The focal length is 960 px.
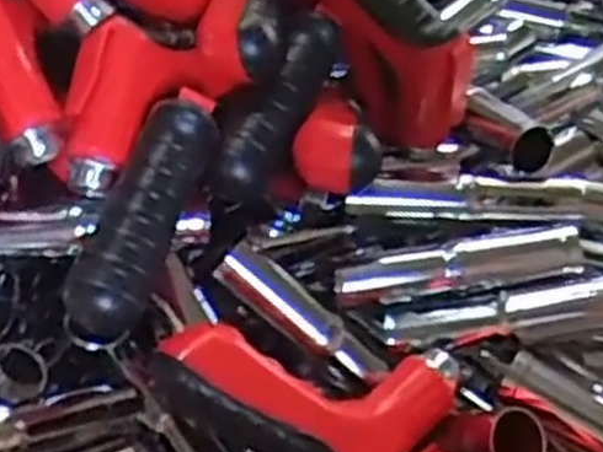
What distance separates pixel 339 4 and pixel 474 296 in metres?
0.166

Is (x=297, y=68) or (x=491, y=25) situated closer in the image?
(x=297, y=68)

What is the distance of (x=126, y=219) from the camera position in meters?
0.419

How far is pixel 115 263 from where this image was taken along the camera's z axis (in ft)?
1.349

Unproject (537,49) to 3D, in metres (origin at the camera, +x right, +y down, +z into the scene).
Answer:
(0.174, -0.130, 0.698)

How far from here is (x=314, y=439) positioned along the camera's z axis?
420 millimetres

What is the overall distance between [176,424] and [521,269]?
0.183 meters

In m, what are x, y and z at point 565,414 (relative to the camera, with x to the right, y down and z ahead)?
(0.123, 0.087, 0.449)

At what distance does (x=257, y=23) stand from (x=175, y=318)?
5.81 inches

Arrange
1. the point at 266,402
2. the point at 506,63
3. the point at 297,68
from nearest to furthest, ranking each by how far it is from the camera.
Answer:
the point at 266,402 → the point at 297,68 → the point at 506,63

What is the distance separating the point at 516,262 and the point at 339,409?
122 millimetres

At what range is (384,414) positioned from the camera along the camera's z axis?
43.0 cm

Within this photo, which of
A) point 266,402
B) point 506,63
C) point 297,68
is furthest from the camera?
point 506,63

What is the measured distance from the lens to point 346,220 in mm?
509

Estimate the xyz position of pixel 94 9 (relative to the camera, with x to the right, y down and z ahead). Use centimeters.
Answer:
(-9.9, -10.4, 46.2)

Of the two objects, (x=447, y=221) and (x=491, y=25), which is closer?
(x=447, y=221)

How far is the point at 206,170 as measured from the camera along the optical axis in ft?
1.482

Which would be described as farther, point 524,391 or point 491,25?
point 491,25

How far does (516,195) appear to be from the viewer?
19.49 inches

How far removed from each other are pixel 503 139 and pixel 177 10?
186 mm

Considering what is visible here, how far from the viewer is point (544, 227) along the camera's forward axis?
0.495m

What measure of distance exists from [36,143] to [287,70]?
12.2cm

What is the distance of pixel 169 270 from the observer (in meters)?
0.471
